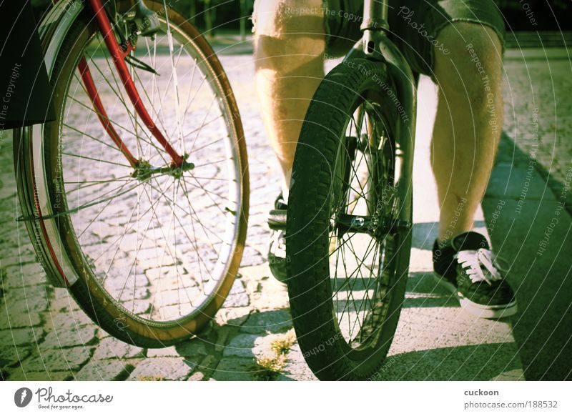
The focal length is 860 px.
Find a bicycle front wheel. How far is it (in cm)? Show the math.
Pixel: (346, 226)
Edges: (344, 379), (350, 61)
Size in pixels = √((350 - 344)² + (379 - 61)²) = 318 px
Real size ≈ 48.1 cm
Distance from the camera = focal length · real size / size in pixels = 860 · 48.1 / 318 = 130.1 cm
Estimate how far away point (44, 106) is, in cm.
120.6
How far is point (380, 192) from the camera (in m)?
1.464
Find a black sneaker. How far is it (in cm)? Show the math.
Pixel: (278, 240)
Edges: (278, 280), (280, 193)
Size in pixels = √((280 - 278)² + (280 - 193)²) = 87 px
Real size ≈ 16.2 cm
Distance from the camera = focal length · real size / size in pixels = 860 · 16.2 / 87 = 160.1 cm
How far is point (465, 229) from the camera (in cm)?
159.6
